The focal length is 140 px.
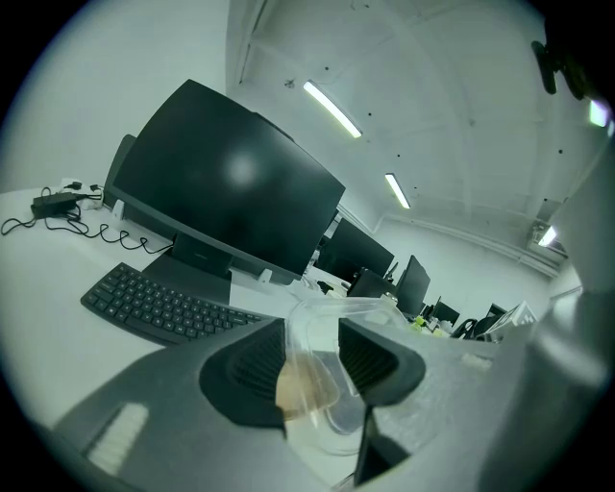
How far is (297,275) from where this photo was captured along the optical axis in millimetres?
404

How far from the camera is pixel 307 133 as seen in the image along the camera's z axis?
2.69 m

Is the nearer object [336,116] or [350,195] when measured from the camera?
[336,116]

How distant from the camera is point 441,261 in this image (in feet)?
8.86

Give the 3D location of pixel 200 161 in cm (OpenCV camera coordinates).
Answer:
(-22.6, -17.7, 23.5)

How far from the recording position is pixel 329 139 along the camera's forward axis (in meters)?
2.82

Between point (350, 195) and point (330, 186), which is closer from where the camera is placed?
point (330, 186)

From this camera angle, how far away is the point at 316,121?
249.6 centimetres

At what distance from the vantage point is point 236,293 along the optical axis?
14.72 inches

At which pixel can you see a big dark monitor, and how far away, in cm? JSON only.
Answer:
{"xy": [232, 193], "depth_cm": 28.2}

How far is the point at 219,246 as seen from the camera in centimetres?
29.0

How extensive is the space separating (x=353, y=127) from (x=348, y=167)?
1554 millimetres

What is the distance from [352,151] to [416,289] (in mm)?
3276

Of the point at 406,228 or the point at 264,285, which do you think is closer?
the point at 264,285

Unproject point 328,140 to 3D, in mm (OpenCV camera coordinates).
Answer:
(436, -2405, 2848)

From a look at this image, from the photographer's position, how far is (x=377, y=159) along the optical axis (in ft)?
9.21

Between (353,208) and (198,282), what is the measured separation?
3.82m

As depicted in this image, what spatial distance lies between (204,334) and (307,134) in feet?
11.81
